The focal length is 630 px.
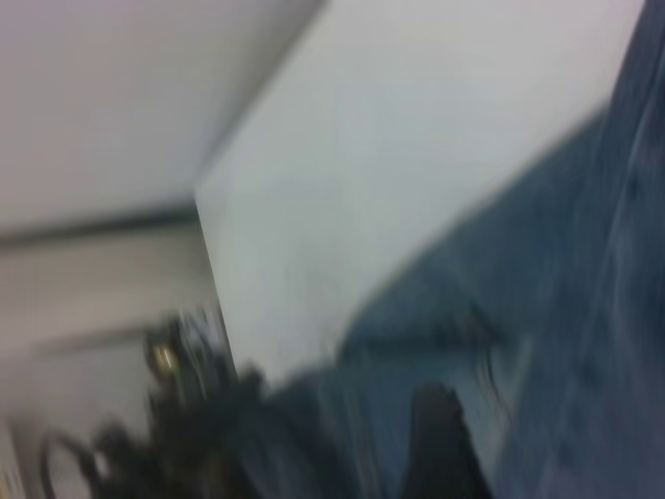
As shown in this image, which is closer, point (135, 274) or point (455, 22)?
point (455, 22)

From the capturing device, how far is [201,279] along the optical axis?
984 mm

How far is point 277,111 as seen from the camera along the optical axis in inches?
19.29

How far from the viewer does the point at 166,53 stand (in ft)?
1.576

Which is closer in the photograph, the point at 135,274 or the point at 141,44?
the point at 141,44

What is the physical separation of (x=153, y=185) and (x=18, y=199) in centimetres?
15.3

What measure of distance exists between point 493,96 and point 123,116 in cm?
41.4

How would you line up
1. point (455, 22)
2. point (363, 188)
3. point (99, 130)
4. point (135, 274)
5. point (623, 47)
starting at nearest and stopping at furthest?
1. point (623, 47)
2. point (455, 22)
3. point (363, 188)
4. point (99, 130)
5. point (135, 274)

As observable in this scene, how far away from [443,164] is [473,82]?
46 millimetres

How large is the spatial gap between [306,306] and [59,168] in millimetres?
329

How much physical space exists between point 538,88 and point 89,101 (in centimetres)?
41.6

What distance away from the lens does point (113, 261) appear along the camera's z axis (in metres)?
0.951

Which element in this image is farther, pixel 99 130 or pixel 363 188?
pixel 99 130

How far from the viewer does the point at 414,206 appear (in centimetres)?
33.3

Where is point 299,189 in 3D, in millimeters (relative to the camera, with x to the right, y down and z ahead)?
(-21, -50, 486)

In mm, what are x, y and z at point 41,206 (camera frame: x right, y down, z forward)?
(-356, -61, 795)

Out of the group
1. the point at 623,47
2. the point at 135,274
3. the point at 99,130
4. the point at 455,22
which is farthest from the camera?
the point at 135,274

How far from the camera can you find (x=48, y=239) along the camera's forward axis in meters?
0.929

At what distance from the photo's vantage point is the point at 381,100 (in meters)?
0.338

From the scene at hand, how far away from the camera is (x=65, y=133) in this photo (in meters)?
0.592

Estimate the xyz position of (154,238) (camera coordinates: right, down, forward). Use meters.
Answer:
(-0.263, -0.025, 0.968)

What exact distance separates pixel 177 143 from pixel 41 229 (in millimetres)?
348

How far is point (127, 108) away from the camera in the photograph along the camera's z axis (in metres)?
0.562
